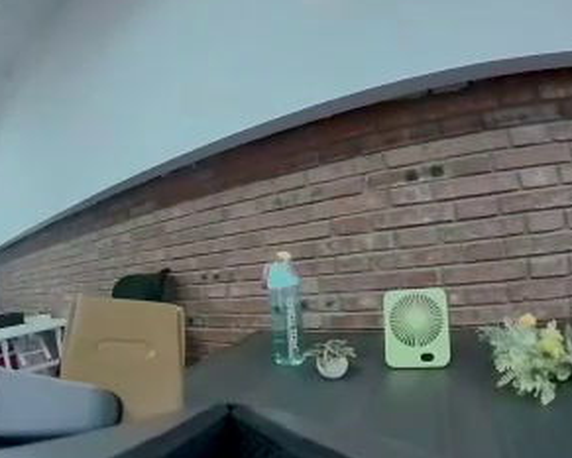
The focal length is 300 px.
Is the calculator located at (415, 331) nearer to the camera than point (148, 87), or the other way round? calculator located at (415, 331)
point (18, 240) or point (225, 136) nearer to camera point (225, 136)
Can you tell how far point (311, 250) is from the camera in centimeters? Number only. 96.5
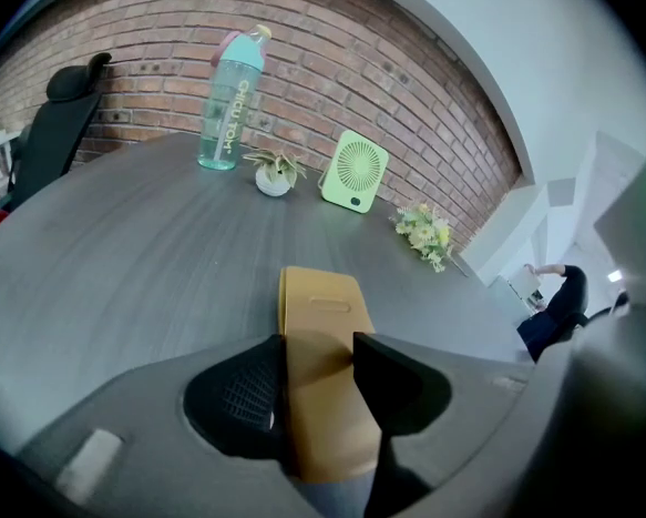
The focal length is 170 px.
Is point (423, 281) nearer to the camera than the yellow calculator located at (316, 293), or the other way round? yellow calculator located at (316, 293)
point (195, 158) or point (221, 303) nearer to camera point (221, 303)
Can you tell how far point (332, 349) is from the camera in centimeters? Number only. 10.4
